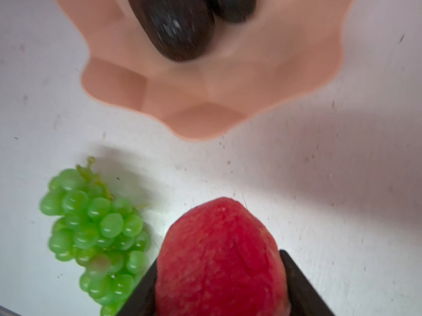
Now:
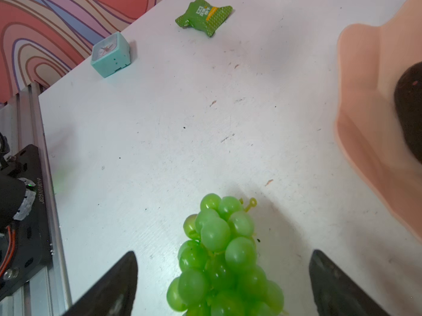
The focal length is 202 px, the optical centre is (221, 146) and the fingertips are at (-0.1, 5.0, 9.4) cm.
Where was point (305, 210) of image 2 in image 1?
[134, 138]
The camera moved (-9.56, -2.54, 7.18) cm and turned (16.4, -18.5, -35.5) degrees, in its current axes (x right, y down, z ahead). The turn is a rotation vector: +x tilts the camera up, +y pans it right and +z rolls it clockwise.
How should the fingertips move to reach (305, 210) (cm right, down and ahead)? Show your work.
Same point in image 1: (134, 138)
Lens distortion: small
Corrected for the turn = (134, 138) rotated by (-16.4, 18.5, 35.5) degrees = (203, 165)
Parallax in x = 203 − 305 = -102 px
Pixels from centre = 203 − 221 = -18 px
Depth = (focal length × move right − pixels from centre × move ahead) / parallax = (202 × (-9.56) − (-18) × 7.18) / (-102) = (-1931.12 − (-129.24)) / (-102) = -1801.88 / (-102) = 17.7 cm
Right of the camera ≈ 7.3 cm
Down from the camera ≈ 5.3 cm
Offset = (right, down, depth) − fingertips = (7.3, 5.3, 17.7) − (-0.1, 5.0, 9.4) = (7.4, 0.3, 8.3) cm
Would closing now pinch that exact spot? no
